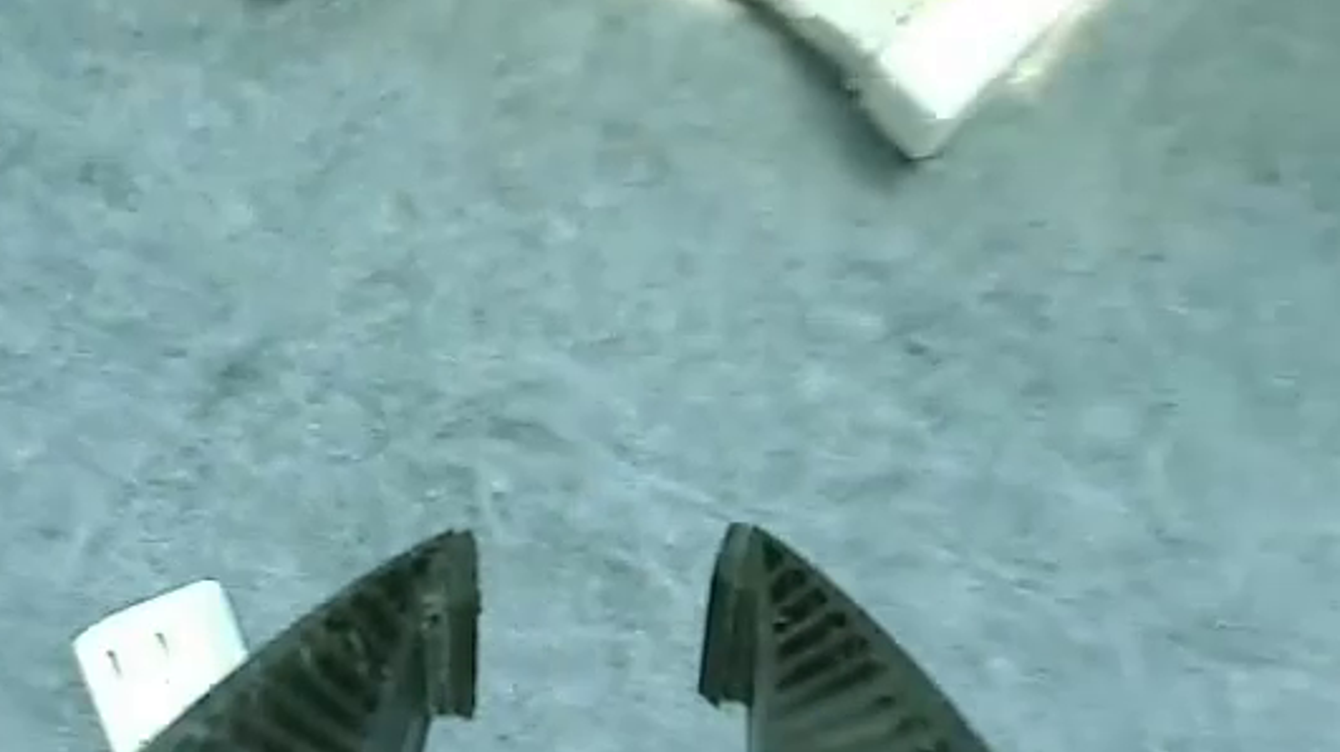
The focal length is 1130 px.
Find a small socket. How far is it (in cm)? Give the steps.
Location: (155, 664)
Opposite edges: (92, 698), (240, 639)
Apparent size = sqrt((240 - 92)**2 + (698 - 639)**2) = 159 px
Real size ~ 3.4 cm
Depth = focal length * real size / apparent size = 1130 * 3.4 / 159 = 24.2 cm
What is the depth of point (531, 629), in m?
0.265
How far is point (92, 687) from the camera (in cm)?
25.2
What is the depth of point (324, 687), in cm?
10.2
